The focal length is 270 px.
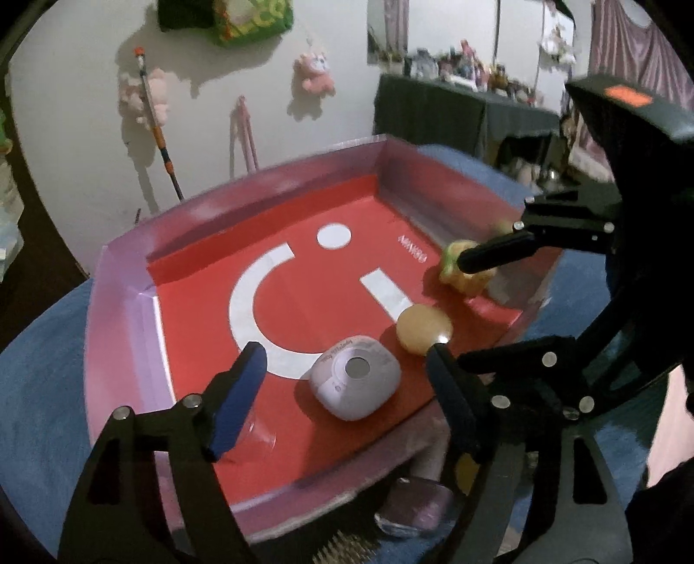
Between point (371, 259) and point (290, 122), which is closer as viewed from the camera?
point (371, 259)

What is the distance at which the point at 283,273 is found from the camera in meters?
0.227

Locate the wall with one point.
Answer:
(78, 78)

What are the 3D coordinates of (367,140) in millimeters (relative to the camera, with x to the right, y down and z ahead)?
(24, -148, 264)

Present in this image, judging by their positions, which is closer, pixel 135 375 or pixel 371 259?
pixel 135 375

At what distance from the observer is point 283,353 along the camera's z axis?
0.177m

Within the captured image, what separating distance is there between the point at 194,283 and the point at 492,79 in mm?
1891

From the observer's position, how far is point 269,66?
87.6 centimetres

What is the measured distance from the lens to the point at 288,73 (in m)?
0.948

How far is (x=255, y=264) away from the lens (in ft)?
0.764

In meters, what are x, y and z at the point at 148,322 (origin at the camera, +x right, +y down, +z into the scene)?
(-0.175, 0.041, 0.190)

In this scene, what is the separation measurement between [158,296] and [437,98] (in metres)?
1.269

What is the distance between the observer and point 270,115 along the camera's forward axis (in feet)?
3.460

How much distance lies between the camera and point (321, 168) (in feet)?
0.826

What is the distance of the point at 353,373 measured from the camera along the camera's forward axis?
14.1cm

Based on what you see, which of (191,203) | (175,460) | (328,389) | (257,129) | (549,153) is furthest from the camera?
(549,153)

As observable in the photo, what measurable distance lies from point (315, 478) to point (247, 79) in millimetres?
1293

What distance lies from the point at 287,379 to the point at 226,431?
99 mm
